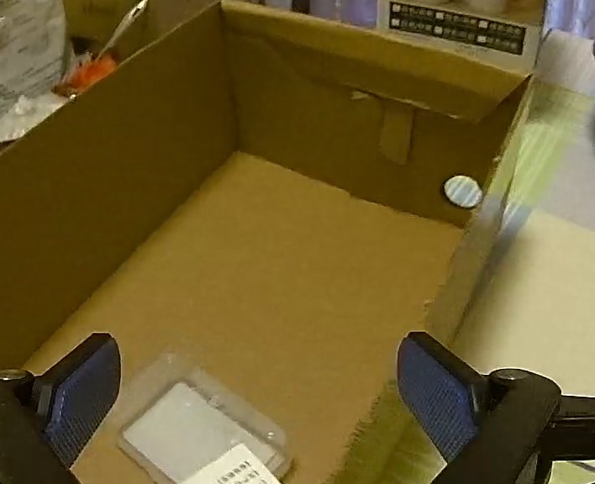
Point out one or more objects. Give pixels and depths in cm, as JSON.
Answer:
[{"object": "box", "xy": [85, 149], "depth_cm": 32.9}]

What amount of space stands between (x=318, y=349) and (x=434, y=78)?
0.165m

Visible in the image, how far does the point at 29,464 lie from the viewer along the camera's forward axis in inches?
2.74

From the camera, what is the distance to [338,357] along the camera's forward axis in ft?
1.139

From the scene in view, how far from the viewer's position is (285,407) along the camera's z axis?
326mm

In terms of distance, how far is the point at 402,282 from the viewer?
0.382m

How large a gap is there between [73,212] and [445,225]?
0.237 meters

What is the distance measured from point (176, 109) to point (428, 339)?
0.976ft

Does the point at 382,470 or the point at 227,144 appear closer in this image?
the point at 382,470

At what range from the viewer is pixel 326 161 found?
429 mm

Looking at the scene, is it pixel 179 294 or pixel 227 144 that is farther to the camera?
pixel 227 144

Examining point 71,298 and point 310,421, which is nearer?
point 310,421

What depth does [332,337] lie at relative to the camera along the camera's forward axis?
1.171 feet

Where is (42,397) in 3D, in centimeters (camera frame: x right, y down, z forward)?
(-4.2, 2.7, 9.8)

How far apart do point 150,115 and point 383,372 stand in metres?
0.203

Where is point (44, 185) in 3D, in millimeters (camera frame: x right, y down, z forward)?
(-132, -29, 310)

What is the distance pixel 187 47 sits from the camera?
37.3 cm

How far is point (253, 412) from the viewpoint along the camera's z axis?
0.323m
